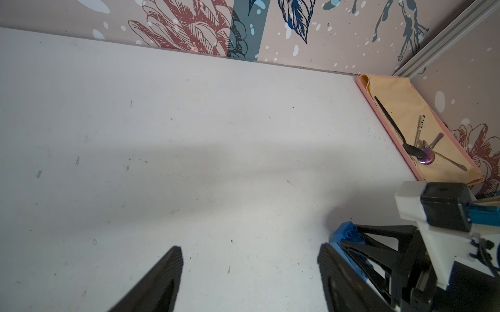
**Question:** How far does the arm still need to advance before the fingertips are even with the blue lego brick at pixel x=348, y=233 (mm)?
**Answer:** 116 mm

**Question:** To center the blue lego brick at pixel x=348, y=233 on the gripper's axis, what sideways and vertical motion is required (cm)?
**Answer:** Right: 14.4 cm and down: 12.5 cm

